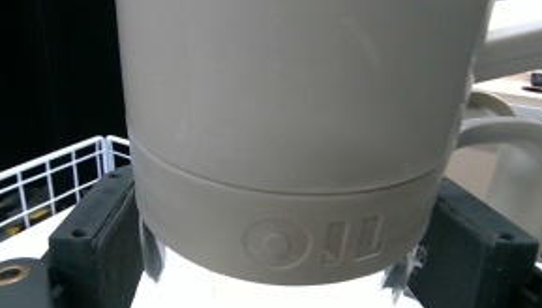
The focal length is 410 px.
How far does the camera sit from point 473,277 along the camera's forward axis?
0.253 feet

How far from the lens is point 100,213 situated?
0.077m

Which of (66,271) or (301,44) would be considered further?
(66,271)

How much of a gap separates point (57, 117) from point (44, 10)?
1.149 feet

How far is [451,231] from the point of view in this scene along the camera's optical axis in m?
0.084

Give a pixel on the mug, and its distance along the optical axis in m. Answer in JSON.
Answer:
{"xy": [295, 107], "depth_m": 0.051}

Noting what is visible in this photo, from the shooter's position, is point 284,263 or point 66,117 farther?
point 66,117

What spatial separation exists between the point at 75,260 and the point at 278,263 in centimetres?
3.6

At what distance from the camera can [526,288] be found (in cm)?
7.6

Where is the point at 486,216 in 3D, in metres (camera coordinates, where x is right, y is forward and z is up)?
(0.041, 0.082, -0.012)

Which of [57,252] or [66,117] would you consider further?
[66,117]

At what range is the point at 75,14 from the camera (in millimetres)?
1248

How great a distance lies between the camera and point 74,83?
134.8 cm

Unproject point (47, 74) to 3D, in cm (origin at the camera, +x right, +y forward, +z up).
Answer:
(-73.9, 128.9, 26.5)

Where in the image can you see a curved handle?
(522, 171)

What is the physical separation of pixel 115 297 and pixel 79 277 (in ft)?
0.035

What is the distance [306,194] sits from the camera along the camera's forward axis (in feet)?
0.185

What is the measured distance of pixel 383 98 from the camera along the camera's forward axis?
53 millimetres
